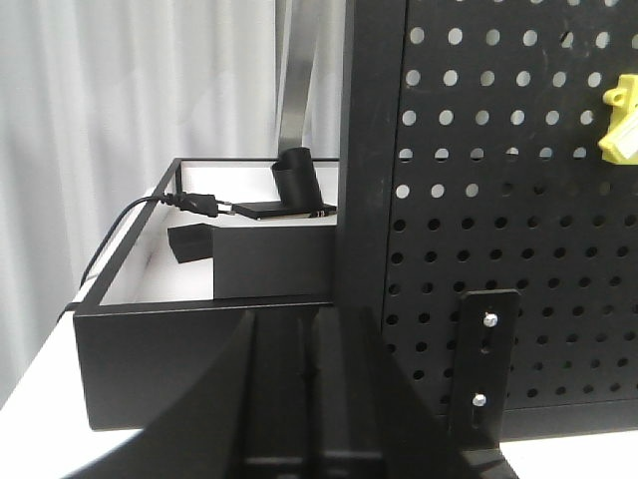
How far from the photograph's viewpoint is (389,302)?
0.763 ft

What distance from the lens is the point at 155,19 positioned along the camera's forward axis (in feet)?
2.844

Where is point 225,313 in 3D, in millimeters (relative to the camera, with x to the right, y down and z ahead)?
(-42, 50, 260)

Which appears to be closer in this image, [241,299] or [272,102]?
[241,299]

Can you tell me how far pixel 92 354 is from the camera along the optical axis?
0.847 ft

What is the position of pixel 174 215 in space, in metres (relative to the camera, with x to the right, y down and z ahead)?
(-0.139, -0.004, 0.526)

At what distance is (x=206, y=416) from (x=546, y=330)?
0.227m

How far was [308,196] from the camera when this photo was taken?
0.581 metres

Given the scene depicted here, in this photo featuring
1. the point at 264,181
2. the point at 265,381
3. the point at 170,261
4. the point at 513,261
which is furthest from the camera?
the point at 264,181

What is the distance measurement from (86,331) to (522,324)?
0.221 metres

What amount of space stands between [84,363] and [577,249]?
0.832ft

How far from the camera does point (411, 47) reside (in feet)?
0.649

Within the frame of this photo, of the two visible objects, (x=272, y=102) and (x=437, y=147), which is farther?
(x=272, y=102)

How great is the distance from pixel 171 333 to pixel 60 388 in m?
0.106

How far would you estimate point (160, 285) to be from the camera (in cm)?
40.7

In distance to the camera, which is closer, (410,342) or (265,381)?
(265,381)

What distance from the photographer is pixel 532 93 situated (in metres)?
0.210

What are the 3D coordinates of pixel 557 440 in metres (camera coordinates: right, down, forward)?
(0.140, 0.122, 0.274)

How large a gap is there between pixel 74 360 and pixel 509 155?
0.299 m

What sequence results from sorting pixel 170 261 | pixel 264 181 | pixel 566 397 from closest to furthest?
pixel 566 397 < pixel 170 261 < pixel 264 181

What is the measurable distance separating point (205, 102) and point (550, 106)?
774 millimetres

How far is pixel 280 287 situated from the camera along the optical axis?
0.269 m

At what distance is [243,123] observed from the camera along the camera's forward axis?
0.923 m
